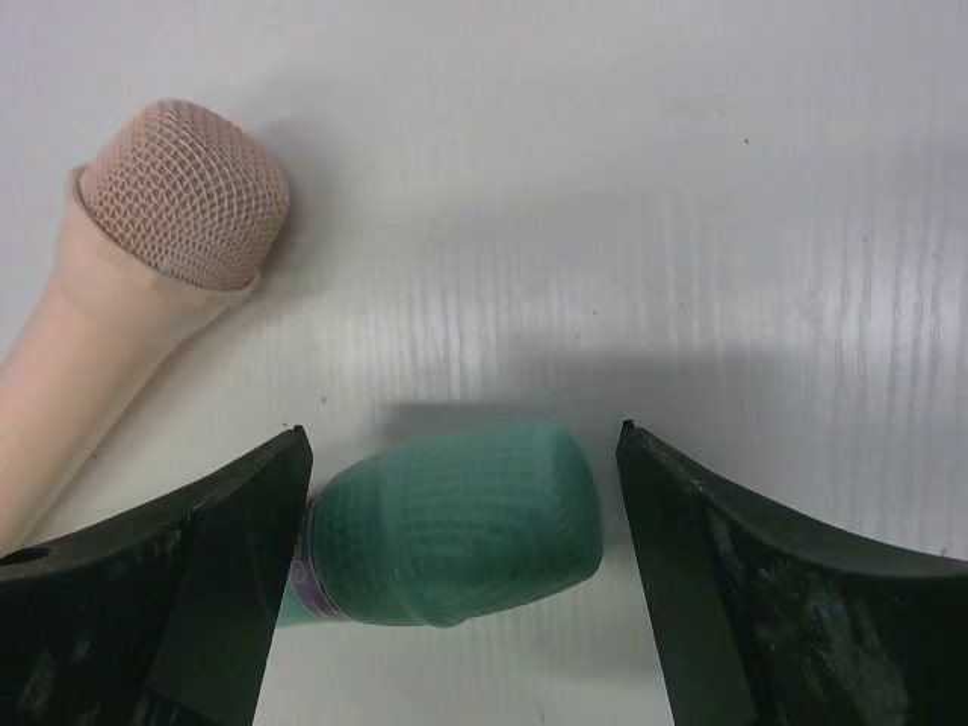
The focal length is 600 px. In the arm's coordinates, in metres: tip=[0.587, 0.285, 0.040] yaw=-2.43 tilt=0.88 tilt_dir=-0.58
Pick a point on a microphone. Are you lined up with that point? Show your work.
Microphone: at (176, 212)
Where the gripper would land, going straight down: (463, 444)
Error right in the picture: about -0.058 m
Error up in the picture: about 0.057 m
Picture right, in the arm's axes = (cos(yaw), sin(yaw)) = (cos(-2.43), sin(-2.43)) = (-0.757, -0.653)
Picture up, in the arm's axes = (-sin(yaw), cos(yaw)) = (0.653, -0.757)
Move = error right * picture right + error up * picture up = -0.058 * (-0.757, -0.653) + 0.057 * (0.653, -0.757) = (0.081, -0.005) m
Target = tip + move = (0.587, 0.285) + (0.081, -0.005) = (0.668, 0.280) m
Distance to move = sqrt(0.081^2 + (-0.005)^2) = 0.081 m
Lined up (within 0.02 m)? 0.081 >= 0.02, so no
